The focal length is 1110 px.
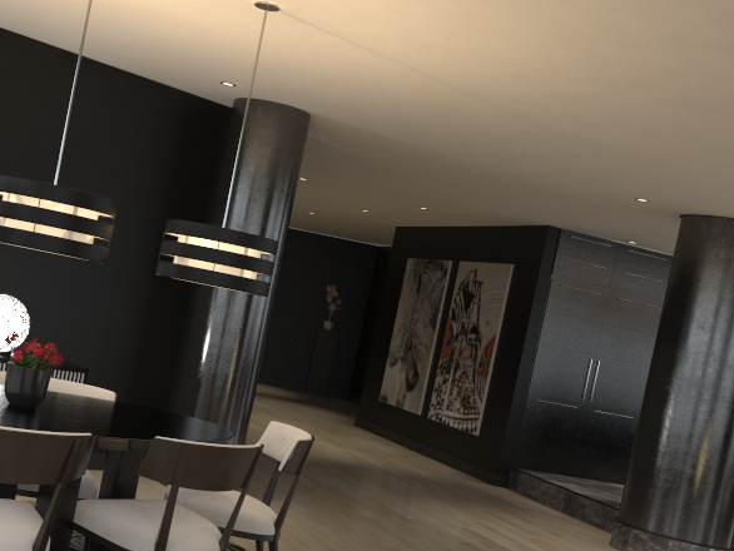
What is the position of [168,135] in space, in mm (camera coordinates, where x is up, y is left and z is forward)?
(978, 1392, 7729)

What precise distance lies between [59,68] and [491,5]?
3531 mm

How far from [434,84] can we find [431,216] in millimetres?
6715

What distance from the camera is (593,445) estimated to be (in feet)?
38.9

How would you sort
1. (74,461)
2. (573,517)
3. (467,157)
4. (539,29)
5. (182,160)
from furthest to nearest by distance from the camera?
(573,517) → (467,157) → (182,160) → (539,29) → (74,461)

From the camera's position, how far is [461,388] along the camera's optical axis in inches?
488

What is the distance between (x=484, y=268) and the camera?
12.5 metres

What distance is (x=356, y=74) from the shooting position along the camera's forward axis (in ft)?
20.6

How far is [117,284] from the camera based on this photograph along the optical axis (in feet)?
24.8

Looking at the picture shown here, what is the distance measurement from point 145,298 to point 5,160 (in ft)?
4.69

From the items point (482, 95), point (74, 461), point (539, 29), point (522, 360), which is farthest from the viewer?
point (522, 360)

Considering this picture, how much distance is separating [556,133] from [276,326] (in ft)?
41.4

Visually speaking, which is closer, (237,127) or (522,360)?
(237,127)

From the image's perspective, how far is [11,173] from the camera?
22.7 ft

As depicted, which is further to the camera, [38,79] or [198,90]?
[198,90]

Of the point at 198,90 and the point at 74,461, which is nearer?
the point at 74,461

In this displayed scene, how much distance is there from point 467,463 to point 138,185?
228 inches

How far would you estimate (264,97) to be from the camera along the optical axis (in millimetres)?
7452

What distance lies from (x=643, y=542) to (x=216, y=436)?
16.7ft

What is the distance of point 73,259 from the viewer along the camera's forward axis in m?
7.29

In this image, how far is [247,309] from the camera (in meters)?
7.53

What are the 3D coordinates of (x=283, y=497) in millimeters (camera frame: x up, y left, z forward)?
(-1642, 613, 8070)

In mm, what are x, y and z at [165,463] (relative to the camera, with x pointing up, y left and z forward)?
(-726, 774, 4184)
